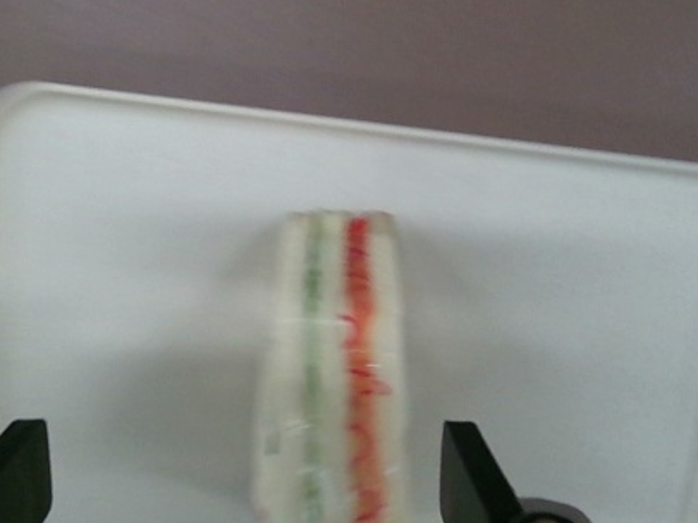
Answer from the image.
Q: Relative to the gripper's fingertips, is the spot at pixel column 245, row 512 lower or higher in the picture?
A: The spot at pixel column 245, row 512 is lower in the picture.
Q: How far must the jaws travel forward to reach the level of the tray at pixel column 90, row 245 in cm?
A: 15.0cm forward.
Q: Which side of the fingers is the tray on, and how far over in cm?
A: 8.4cm to the left, roughly.
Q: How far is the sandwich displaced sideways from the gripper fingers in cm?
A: About 2.5cm to the right.
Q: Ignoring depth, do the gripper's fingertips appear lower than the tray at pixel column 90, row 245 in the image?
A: Yes.
